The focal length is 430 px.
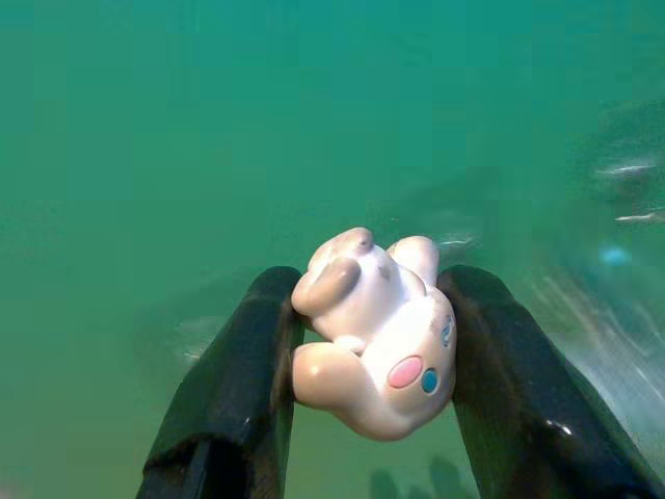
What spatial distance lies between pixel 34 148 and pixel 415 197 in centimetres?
13.8

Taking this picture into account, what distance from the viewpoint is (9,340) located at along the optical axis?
16.7 centimetres

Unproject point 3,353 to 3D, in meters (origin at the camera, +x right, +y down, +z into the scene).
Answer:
(-0.133, 0.042, 0.169)

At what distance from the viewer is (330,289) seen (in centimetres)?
7.6

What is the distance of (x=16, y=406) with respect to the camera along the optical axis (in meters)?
0.182

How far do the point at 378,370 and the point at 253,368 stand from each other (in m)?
0.022

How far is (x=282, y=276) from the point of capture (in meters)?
0.087

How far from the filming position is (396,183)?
0.174m

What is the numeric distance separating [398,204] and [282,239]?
5.1 centimetres

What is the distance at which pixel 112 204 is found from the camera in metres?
0.152

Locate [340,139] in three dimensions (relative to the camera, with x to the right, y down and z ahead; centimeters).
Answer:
(0.2, -4.1, 16.0)

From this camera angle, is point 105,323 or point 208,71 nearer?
point 208,71

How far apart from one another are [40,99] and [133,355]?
0.106 meters

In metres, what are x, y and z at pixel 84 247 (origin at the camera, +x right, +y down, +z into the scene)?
(-0.094, 0.000, 0.157)

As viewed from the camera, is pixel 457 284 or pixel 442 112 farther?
pixel 442 112

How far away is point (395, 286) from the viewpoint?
0.259ft

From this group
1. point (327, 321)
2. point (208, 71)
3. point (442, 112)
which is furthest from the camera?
point (442, 112)

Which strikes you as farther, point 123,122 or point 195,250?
point 195,250

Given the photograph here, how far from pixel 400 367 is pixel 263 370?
24 millimetres

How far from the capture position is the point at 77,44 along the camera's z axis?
12.8 centimetres

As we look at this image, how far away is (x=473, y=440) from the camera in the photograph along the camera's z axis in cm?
7.4

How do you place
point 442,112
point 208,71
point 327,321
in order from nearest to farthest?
1. point 327,321
2. point 208,71
3. point 442,112

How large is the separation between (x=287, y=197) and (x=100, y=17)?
0.082 metres
